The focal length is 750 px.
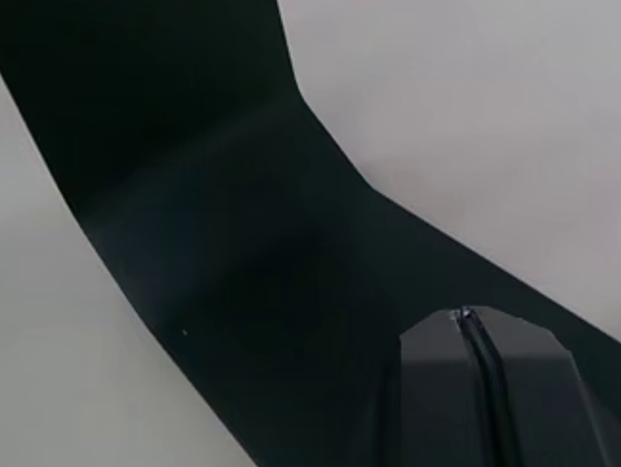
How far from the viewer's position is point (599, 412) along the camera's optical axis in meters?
0.07

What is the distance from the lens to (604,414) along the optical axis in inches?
2.72

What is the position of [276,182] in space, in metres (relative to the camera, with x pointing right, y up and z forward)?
(-0.006, 0.010, 0.151)

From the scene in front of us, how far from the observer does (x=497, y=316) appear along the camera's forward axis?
0.288 ft

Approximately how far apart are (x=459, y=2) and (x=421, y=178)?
0.295 ft

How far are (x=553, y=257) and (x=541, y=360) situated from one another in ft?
0.25

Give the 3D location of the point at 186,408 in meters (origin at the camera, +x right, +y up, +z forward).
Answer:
(-0.021, -0.030, 0.129)

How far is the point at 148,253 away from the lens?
146 millimetres

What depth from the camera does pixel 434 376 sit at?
7.1 cm

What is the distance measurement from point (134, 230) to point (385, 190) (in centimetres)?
5.4

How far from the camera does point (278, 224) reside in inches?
5.66

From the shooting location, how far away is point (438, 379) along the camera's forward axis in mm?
70

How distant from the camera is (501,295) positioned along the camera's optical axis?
0.13 m

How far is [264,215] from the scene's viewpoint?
14.5cm

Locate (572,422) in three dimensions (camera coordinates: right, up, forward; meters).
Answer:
(0.024, -0.017, 0.065)
